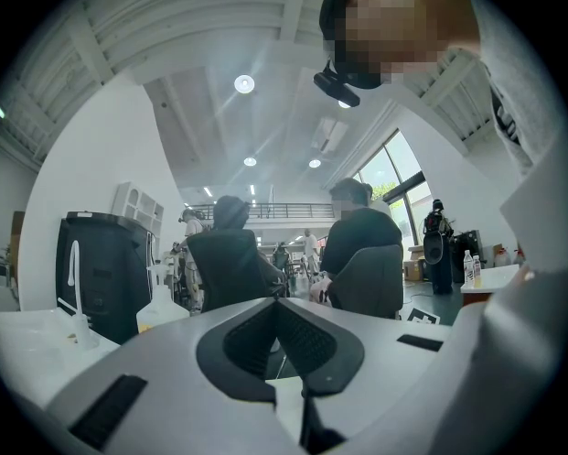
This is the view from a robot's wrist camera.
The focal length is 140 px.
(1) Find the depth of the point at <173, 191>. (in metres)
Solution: That's 2.63 m.
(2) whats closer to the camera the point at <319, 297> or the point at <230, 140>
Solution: Should be the point at <319, 297>.
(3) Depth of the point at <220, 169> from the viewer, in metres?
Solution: It's roughly 5.55 m from the lens.
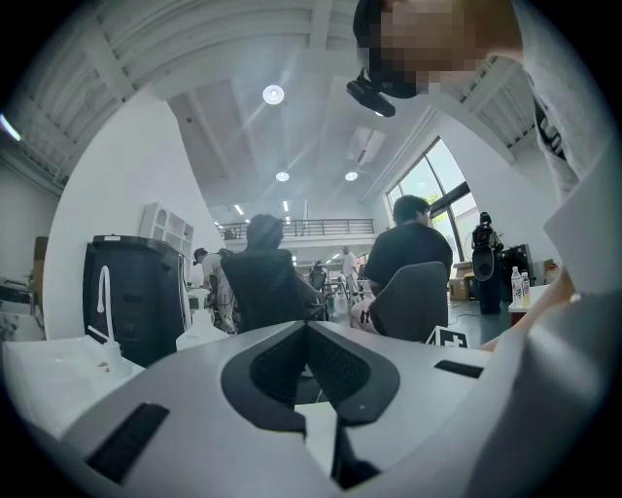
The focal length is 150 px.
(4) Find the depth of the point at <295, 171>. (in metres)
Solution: That's 5.33 m.
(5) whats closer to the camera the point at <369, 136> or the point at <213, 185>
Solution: Should be the point at <369, 136>.
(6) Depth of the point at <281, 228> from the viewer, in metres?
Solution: It's roughly 0.87 m from the lens.
